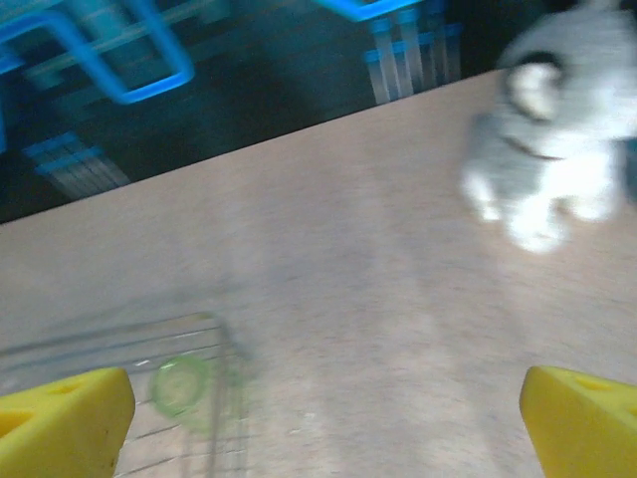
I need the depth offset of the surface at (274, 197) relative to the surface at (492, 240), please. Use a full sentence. How much farther the surface at (274, 197) is than the surface at (492, 240) from the camera: 14.8 centimeters.
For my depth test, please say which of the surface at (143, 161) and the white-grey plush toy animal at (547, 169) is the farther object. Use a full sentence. Out of the surface at (143, 161) and the white-grey plush toy animal at (547, 169), the one further from the camera is the surface at (143, 161).
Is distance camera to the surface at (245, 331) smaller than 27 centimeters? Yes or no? No
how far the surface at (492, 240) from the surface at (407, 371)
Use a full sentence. The surface at (407, 371) lies at a distance from the surface at (492, 240) of about 18.0 centimeters.
